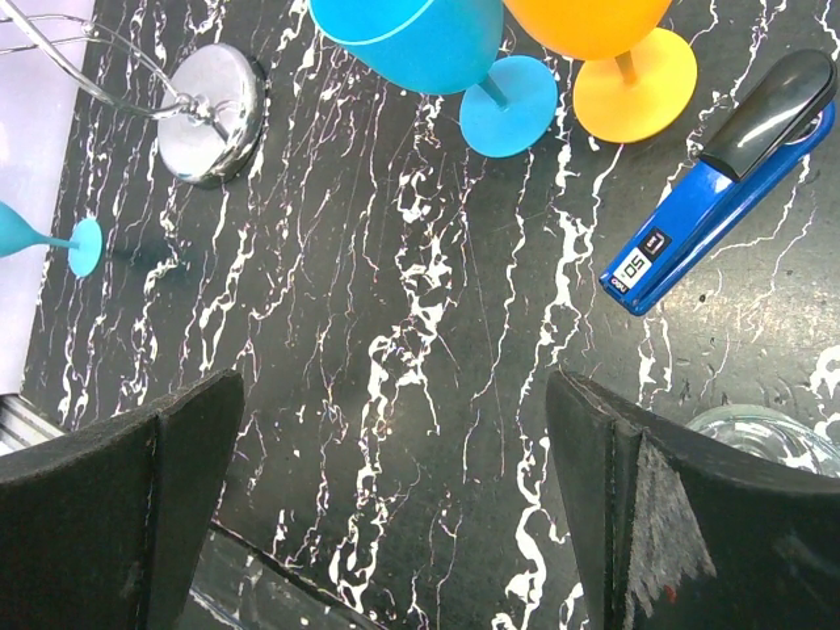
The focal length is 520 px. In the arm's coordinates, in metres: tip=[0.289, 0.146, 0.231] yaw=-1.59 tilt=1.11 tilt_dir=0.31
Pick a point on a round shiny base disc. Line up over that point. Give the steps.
Round shiny base disc: at (500, 131)
Where the gripper would land: (579, 384)
Offset right in the image ≈ -0.046 m
Offset up in the image ≈ 0.181 m
Image right, in the arm's axes = (cos(yaw), sin(yaw)) = (cos(-1.59), sin(-1.59)) = (-0.019, -1.000)
Image up, in the arm's axes = (-sin(yaw), cos(yaw)) = (1.000, -0.019)
Move = offset right · image right + offset up · image up = -0.046 · (-0.019, -1.000) + 0.181 · (1.000, -0.019) = (0.182, 0.043) m
Goal = tip + move = (0.289, 0.146) + (0.182, 0.043) = (0.471, 0.189) m
Distance to move = √(0.182² + 0.043²) = 0.187 m
Lined up before moving (within 0.02 m)? 0.187 ≥ 0.02, so no
